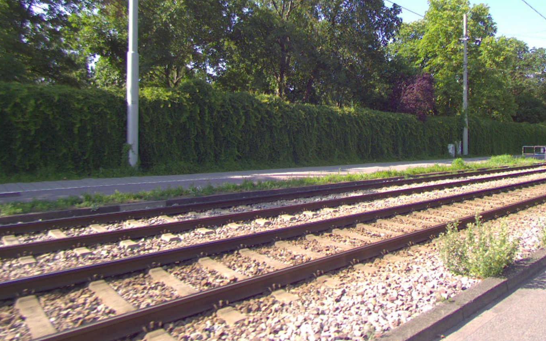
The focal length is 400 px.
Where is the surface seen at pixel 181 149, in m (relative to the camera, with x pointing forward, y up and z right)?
(14.87, 0.75, -3.37)

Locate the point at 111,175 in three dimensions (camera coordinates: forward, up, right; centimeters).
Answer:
(1280, -12, -504)

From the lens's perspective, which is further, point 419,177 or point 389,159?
point 389,159

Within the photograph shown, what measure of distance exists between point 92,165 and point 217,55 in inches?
595

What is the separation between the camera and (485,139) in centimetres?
3209

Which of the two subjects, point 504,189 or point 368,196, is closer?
point 368,196

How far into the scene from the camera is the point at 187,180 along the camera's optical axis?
12500 millimetres

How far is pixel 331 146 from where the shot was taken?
20.1 m

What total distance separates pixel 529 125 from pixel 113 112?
40158 mm

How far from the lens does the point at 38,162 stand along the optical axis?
1217 centimetres

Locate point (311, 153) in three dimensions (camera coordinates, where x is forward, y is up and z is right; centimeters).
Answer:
(1897, 78, 184)

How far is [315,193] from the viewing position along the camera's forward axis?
10979 mm

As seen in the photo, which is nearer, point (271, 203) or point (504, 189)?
point (271, 203)

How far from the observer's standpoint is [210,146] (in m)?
15.7

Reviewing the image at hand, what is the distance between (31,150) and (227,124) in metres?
6.70

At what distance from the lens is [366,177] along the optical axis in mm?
13986

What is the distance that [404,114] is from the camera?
24536 mm

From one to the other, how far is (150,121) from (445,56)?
1203 inches

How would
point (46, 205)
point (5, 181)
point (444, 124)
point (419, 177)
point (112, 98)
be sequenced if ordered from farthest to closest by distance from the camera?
point (444, 124)
point (419, 177)
point (112, 98)
point (5, 181)
point (46, 205)

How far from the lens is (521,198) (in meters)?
10.4

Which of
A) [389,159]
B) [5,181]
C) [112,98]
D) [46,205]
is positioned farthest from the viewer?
[389,159]

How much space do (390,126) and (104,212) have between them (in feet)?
60.2

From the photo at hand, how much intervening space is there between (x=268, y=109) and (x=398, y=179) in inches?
255
